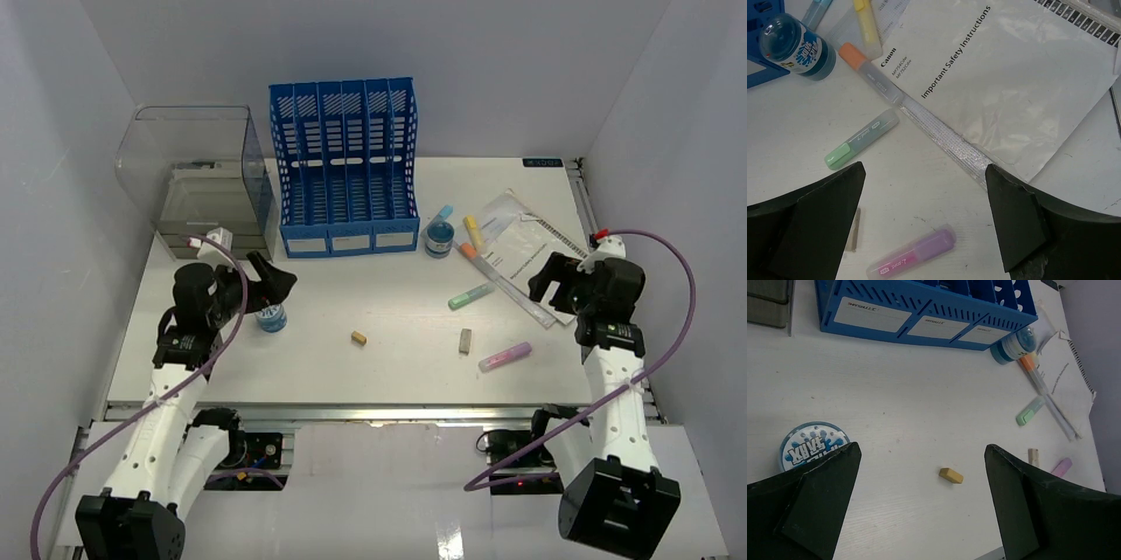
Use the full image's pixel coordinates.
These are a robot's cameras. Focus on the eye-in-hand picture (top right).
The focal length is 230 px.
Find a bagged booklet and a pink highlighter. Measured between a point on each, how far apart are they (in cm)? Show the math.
Bagged booklet: at (1009, 76), depth ≈ 26.4 cm
Pink highlighter: at (914, 252), depth ≈ 26.8 cm
Gap in the image plane ≈ 23.4 cm
Depth gap = 26.8 - 26.4 = 0.4 cm
Total distance = sqrt(gap in the image plane^2 + depth gap^2) = sqrt(23.4^2 + 0.4^2) = 23.4 cm
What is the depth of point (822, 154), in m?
0.33
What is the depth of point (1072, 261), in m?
0.06
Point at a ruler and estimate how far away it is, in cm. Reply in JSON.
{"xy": [939, 131], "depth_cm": 28.6}
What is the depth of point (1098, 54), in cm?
23.8
